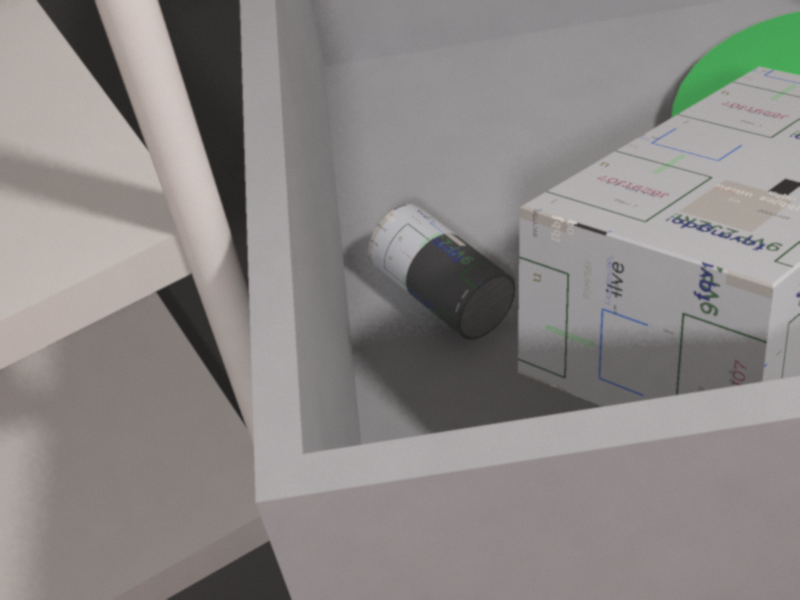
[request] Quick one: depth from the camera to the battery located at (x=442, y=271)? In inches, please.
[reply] Roughly 22.4 inches.
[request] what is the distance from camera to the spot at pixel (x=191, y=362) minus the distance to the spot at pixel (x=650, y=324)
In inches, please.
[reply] 5.5 inches.
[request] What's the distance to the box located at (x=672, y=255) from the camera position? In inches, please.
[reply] Depth: 16.5 inches.
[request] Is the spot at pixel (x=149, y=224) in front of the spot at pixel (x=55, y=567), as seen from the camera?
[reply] yes
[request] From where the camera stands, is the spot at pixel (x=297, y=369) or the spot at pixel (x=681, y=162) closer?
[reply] That would be the spot at pixel (x=297, y=369).
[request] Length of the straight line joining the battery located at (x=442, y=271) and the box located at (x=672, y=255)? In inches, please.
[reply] It comes to 6.4 inches.
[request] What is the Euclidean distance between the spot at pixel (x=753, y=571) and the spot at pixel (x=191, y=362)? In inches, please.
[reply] Straight line: 10.8 inches.
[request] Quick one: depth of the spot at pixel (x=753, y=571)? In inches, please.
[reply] Estimated at 15.2 inches.
